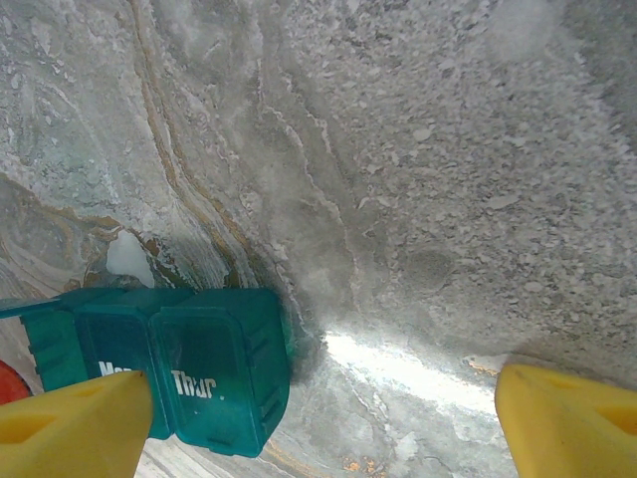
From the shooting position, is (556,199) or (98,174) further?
(98,174)

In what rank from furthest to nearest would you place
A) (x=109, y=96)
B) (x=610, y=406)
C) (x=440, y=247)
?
(x=109, y=96) > (x=440, y=247) > (x=610, y=406)

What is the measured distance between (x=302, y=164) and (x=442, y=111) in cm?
3.6

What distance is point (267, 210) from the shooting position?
4.22 inches

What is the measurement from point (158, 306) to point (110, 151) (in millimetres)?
54

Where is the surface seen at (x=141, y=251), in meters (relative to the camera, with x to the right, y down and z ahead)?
(-0.059, 0.004, 0.128)

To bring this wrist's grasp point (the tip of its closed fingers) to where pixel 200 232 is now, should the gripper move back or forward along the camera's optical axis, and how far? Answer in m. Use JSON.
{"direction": "forward", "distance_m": 0.024}

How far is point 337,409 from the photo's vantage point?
114mm

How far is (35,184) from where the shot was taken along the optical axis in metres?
0.140

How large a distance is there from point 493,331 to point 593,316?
0.068 feet

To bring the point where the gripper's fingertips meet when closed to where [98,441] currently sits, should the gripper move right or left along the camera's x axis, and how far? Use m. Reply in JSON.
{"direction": "left", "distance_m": 0.043}

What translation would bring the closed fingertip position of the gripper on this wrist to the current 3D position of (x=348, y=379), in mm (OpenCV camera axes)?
(7, 4, 17)

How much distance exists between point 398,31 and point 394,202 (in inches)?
1.49

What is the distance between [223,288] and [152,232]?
0.031 metres

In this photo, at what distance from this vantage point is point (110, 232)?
131 millimetres

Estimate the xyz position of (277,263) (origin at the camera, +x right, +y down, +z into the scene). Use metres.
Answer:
(-0.012, 0.007, 0.110)

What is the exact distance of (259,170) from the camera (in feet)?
0.345

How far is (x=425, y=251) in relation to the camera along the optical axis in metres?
0.094

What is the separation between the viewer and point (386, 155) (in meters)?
0.092

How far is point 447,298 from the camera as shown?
0.310ft

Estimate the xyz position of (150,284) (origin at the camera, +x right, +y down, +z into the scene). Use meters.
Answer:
(-0.057, 0.015, 0.130)

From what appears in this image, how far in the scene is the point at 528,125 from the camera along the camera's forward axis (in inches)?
3.15

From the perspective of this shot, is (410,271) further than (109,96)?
No

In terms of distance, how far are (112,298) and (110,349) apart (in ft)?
0.052

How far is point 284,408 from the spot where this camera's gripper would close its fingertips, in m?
0.022

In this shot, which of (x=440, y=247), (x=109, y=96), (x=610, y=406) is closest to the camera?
(x=610, y=406)

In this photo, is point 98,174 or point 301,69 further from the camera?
point 98,174
